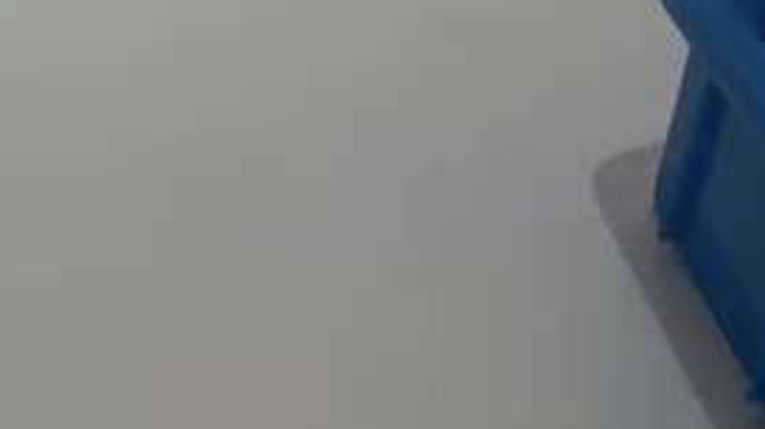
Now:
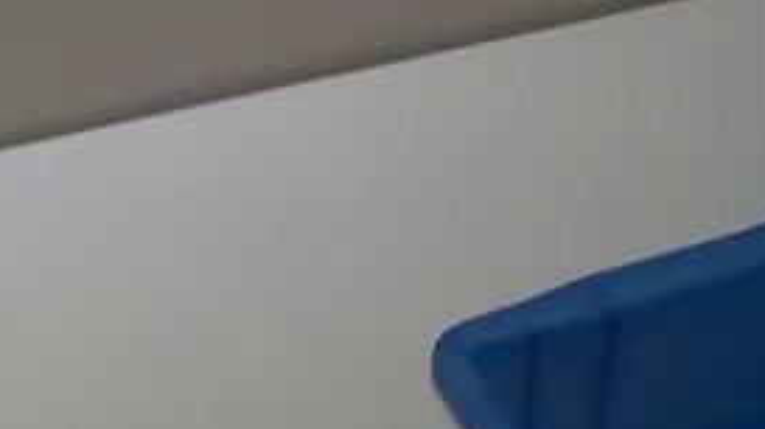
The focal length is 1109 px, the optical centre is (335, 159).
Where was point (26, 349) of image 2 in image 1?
out of view
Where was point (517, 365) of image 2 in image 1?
out of view
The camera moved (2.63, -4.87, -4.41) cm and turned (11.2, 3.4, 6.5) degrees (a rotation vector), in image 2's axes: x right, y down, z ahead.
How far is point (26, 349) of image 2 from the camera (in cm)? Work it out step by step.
In image 1: out of view, so can't triangulate
Estimated depth: about 38.2 cm
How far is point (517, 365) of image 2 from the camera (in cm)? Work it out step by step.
In image 1: out of view, so can't triangulate
Estimated depth: about 27.7 cm
